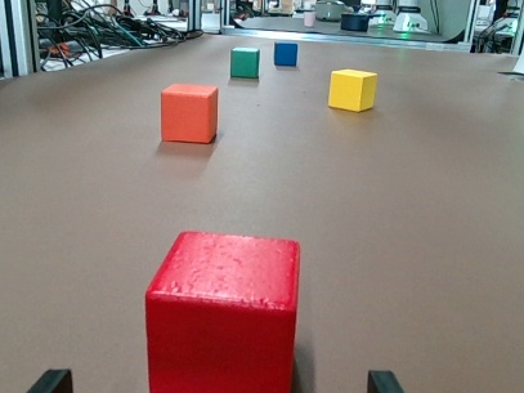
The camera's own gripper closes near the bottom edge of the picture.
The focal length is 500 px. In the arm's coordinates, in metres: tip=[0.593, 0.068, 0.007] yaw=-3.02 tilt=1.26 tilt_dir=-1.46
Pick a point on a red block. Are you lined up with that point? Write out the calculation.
Red block: pixel (220, 297)
Where the gripper would land if lowered vertically: (221, 390)
Offset right in the picture ≈ -0.001 m
Offset up in the picture ≈ 0.010 m
Picture right, in the arm's axes = (cos(yaw), sin(yaw)) = (cos(-3.02), sin(-3.02)) = (-0.993, -0.121)
Picture up, in the arm's axes = (-sin(yaw), cos(yaw)) = (0.121, -0.993)
Move = offset right * picture right + offset up * picture up = -0.001 * (-0.993, -0.121) + 0.010 * (0.121, -0.993) = (0.002, -0.010) m
New position = tip + move = (0.593, 0.068) + (0.002, -0.010) = (0.595, 0.058) m
Distance to move = sqrt(0.002^2 + (-0.010)^2) = 0.010 m
Lined up (within 0.02 m)? 0.010 < 0.02, so yes
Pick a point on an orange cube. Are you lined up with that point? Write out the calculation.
Orange cube: pixel (187, 105)
Where the gripper would land if lowered vertically: (221, 390)
Offset right in the picture ≈ -0.053 m
Offset up in the picture ≈ 0.354 m
Picture right, in the arm's axes = (cos(yaw), sin(yaw)) = (cos(-3.02), sin(-3.02)) = (-0.993, -0.121)
Picture up, in the arm's axes = (-sin(yaw), cos(yaw)) = (0.121, -0.993)
Move = offset right * picture right + offset up * picture up = -0.053 * (-0.993, -0.121) + 0.354 * (0.121, -0.993) = (0.095, -0.345) m
New position = tip + move = (0.593, 0.068) + (0.095, -0.345) = (0.688, -0.277) m
Distance to move = sqrt(0.095^2 + (-0.345)^2) = 0.358 m
Lined up (within 0.02 m)? 0.358 >= 0.02, so no
